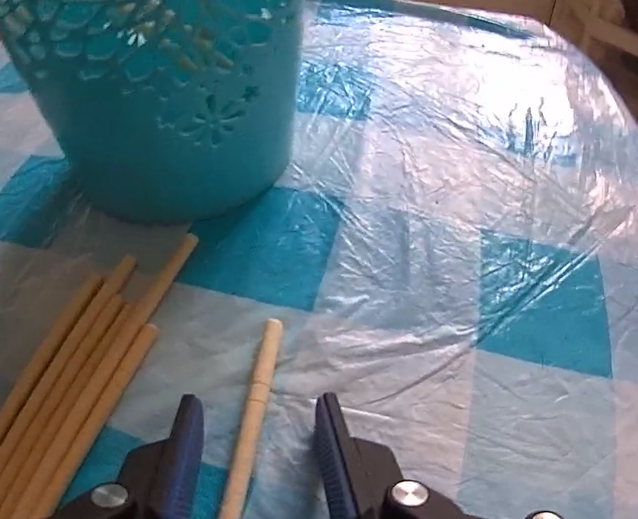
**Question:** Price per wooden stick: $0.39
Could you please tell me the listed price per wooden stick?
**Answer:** $0.39

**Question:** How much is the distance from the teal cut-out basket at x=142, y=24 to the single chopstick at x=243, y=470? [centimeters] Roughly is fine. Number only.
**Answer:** 12

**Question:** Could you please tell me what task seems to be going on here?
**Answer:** Picking up a wooden stick

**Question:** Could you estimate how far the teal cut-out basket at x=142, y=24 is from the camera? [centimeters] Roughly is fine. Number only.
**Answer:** 10

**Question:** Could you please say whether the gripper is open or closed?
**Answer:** The gripper is open.

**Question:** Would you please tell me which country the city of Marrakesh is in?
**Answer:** Marrakesh is in Morocco.

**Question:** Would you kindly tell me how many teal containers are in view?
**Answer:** One

